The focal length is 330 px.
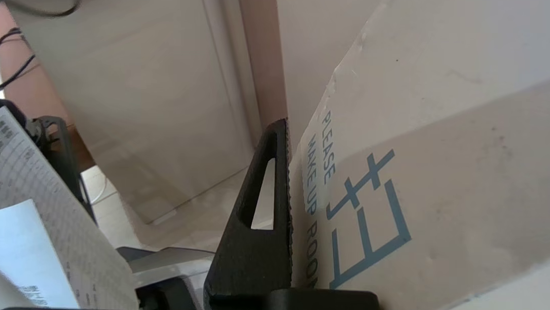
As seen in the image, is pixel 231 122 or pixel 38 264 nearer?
pixel 38 264

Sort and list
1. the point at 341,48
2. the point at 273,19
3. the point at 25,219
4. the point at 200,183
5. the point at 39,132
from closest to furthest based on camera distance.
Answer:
the point at 25,219 < the point at 341,48 < the point at 39,132 < the point at 273,19 < the point at 200,183

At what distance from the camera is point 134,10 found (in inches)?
26.10

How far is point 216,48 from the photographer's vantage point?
830mm

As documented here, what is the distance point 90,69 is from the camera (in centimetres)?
68.2

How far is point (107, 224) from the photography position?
1.117 metres

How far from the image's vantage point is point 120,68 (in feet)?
2.354

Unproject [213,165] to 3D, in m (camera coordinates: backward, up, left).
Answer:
(-1.087, -0.034, 0.208)

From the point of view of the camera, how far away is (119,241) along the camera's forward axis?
3.502ft

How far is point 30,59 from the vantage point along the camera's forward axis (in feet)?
2.755

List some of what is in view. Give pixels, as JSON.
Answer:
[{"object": "sign", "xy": [428, 171]}]

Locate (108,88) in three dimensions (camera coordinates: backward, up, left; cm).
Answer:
(-72.9, 15.2, 38.0)

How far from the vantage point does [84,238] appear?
376mm

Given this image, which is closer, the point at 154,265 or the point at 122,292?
the point at 122,292

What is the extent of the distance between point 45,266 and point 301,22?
1.322ft

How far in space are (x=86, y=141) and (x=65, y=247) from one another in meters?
0.515

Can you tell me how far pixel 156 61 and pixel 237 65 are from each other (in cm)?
23.5

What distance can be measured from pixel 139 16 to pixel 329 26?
46.1cm
